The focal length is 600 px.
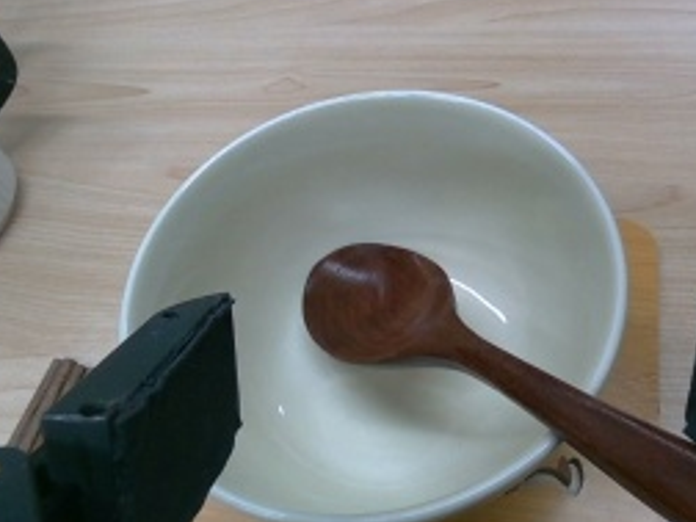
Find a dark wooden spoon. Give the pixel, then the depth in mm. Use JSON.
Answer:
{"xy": [407, 313], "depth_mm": 161}

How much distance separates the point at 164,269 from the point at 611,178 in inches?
6.54

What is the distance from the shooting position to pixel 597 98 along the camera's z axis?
0.25 m

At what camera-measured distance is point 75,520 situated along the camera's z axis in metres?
0.07

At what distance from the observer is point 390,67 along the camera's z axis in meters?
0.29

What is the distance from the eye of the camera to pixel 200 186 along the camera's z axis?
6.80 inches

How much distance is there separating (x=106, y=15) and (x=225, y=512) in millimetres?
304

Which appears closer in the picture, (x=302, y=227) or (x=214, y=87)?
(x=302, y=227)

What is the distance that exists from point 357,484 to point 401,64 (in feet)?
0.65

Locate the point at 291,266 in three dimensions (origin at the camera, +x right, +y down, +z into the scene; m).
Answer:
(-0.018, 0.002, 0.196)

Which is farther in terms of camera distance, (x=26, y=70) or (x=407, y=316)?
(x=26, y=70)

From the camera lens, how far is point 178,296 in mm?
166

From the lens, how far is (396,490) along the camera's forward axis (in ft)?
0.53

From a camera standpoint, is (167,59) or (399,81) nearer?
(399,81)

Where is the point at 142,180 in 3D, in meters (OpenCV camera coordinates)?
(-0.091, -0.036, 0.281)

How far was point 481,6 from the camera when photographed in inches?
11.86

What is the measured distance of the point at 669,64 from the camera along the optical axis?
9.94 inches
